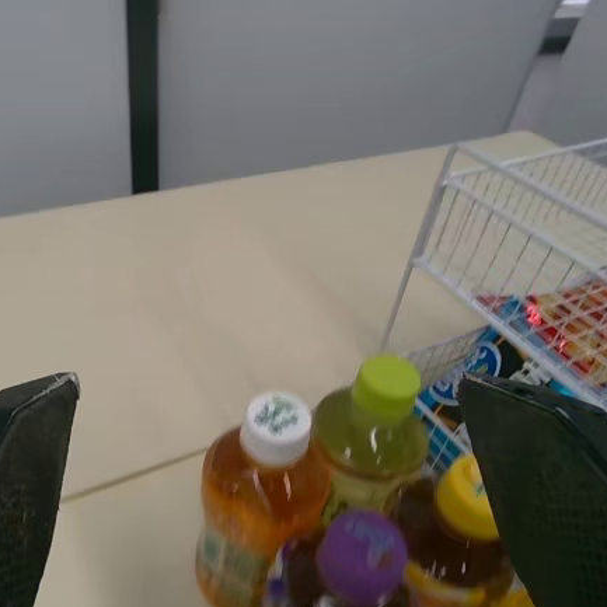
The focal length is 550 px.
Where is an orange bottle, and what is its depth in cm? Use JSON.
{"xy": [267, 485], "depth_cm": 24.2}
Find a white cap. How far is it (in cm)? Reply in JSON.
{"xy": [276, 429], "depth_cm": 23.0}
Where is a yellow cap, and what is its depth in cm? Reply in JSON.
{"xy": [463, 503], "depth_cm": 20.9}
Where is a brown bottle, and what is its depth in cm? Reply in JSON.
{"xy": [457, 569], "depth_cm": 21.7}
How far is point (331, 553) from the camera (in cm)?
19.3
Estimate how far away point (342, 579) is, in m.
0.190
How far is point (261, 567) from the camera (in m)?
0.262
